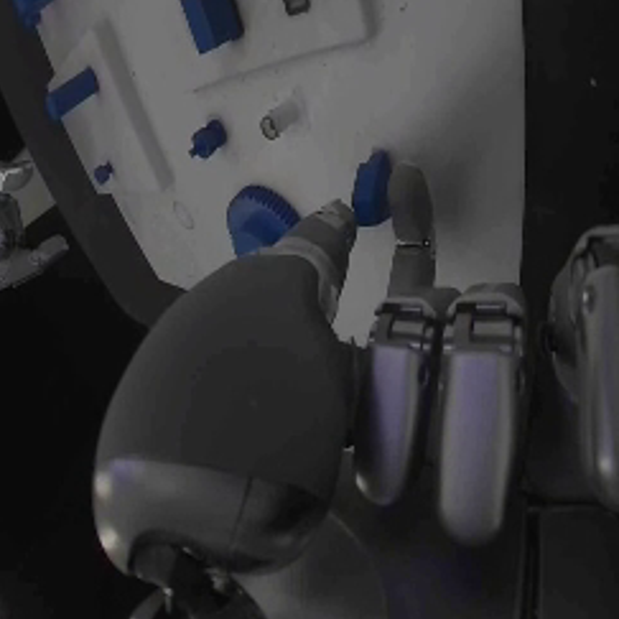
**Identify the one closer to the camera: the small blue peg near (373, 182) or the spot at pixel (508, 105).**
That's the spot at pixel (508, 105).

**Under 9.8 centimeters from the camera, the spot at pixel (133, 62)? True or false?**
false

**What's farther from the viewpoint: the spot at pixel (64, 34) or the spot at pixel (520, 159)?**
The spot at pixel (64, 34), I'd say.

